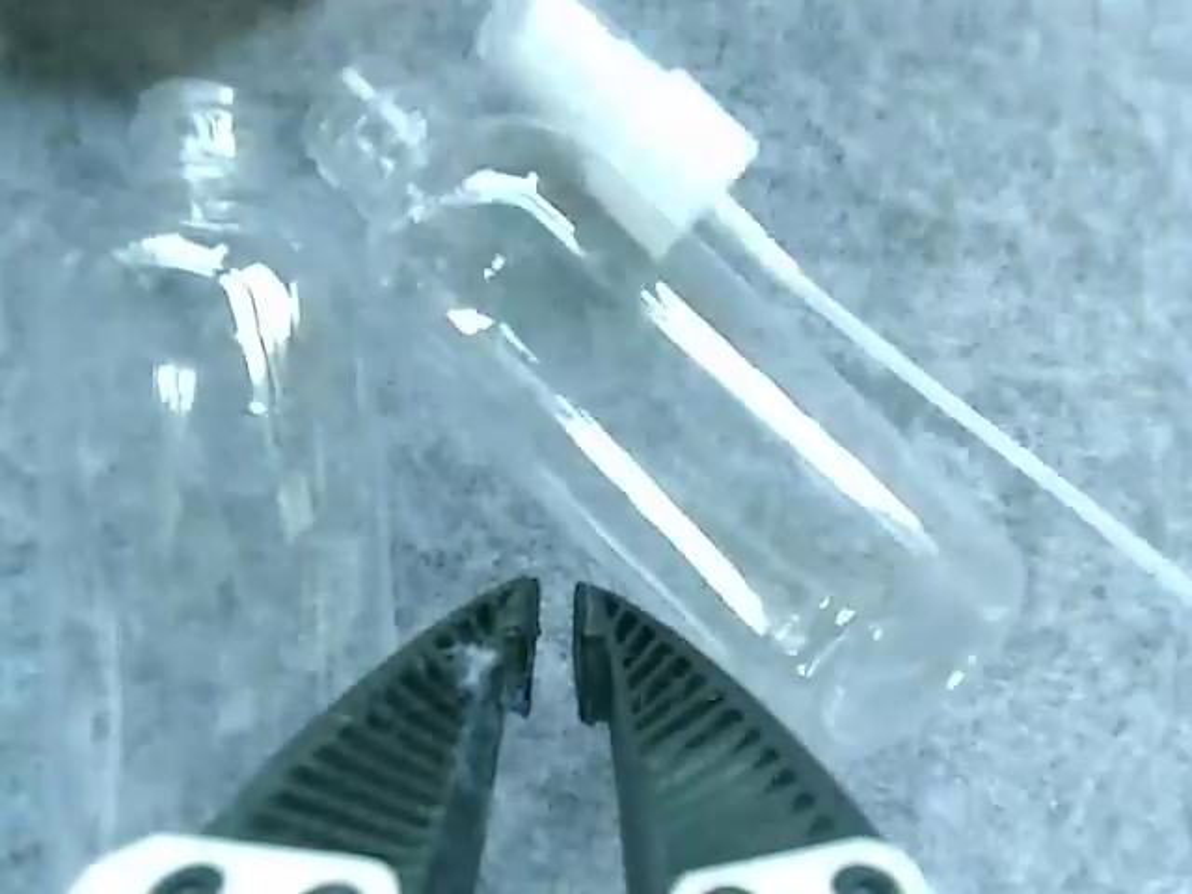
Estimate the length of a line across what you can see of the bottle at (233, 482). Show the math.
Real size ≈ 4.9 cm
Edges: (45, 486), (376, 480)
Size in pixels = √((376 - 45)² + (486 - 480)²) = 331 px
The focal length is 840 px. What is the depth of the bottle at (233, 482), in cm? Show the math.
Distance = focal length · real size / size in pixels = 840 · 4.9 / 331 = 12.4 cm
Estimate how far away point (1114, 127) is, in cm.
15.3
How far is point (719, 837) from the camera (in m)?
0.081
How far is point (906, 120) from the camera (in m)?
0.149
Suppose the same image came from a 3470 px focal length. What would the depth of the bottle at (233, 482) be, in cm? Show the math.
Distance = focal length · real size / size in pixels = 3470 · 4.9 / 331 = 51.4 cm
